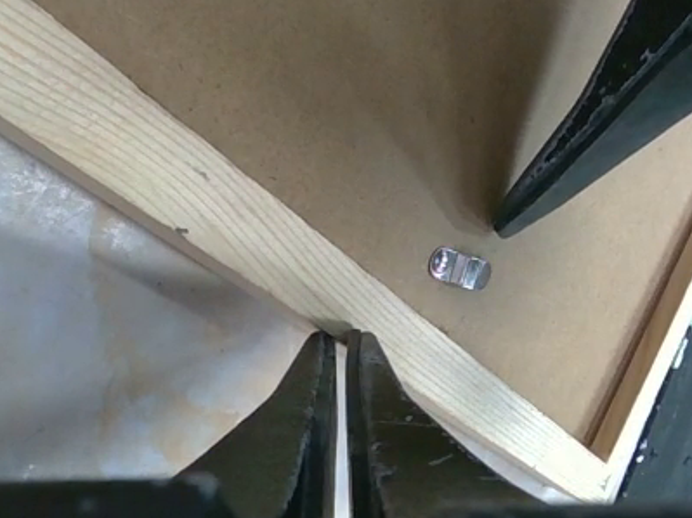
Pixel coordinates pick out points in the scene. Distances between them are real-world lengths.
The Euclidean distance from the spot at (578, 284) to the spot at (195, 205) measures 14 cm.
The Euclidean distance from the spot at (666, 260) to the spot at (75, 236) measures 21 cm.
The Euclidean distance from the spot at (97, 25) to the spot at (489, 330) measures 13 cm.
